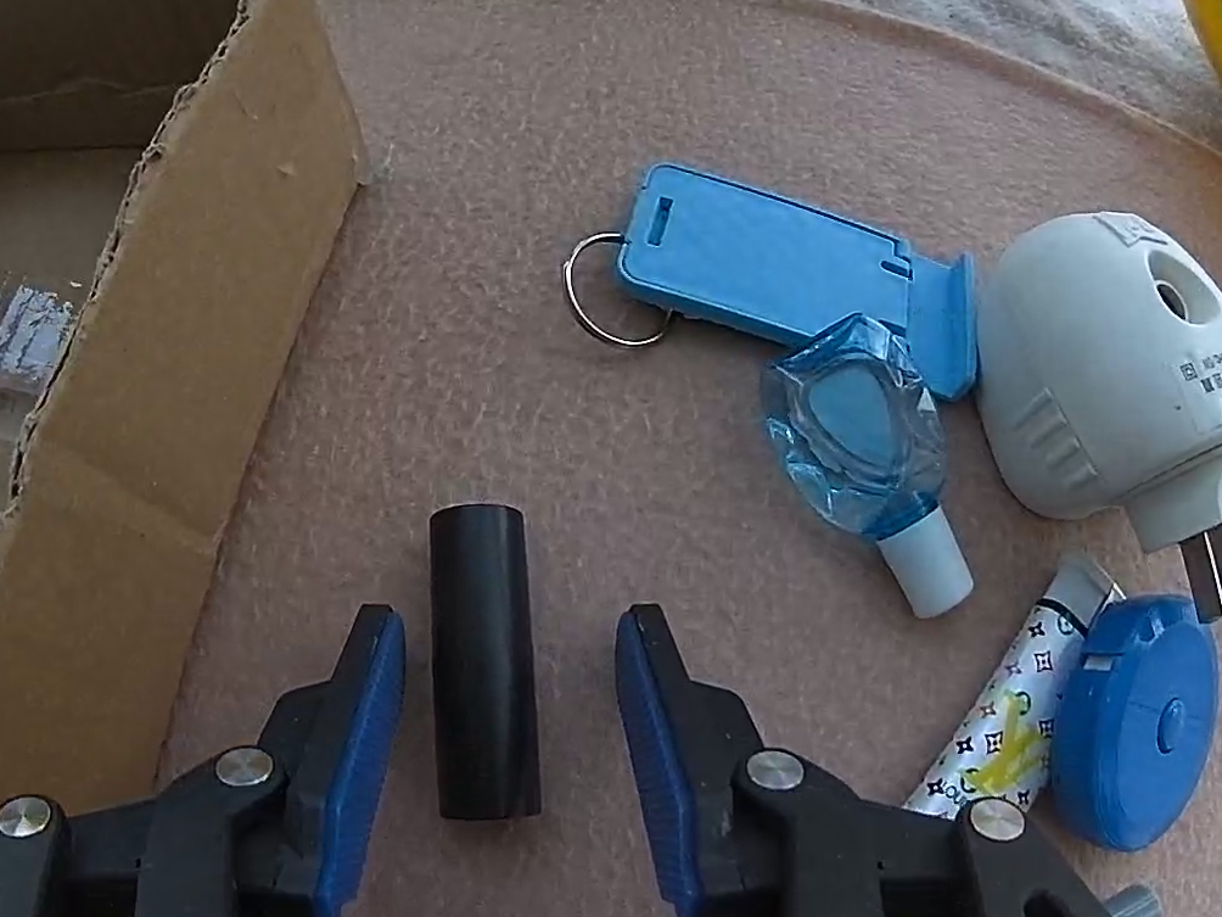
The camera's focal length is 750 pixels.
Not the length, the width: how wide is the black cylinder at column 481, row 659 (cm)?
About 1.6 centimetres, judging by the image.
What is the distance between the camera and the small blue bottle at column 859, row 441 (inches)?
Somewhere near 4.7 inches.
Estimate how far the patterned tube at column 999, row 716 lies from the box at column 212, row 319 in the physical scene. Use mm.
149 millimetres
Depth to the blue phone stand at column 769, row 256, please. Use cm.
About 14.4 centimetres.
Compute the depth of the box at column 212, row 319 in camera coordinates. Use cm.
The box at column 212, row 319 sits about 11.3 centimetres away.
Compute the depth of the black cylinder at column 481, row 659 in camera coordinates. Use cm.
The depth is 11.2 centimetres.
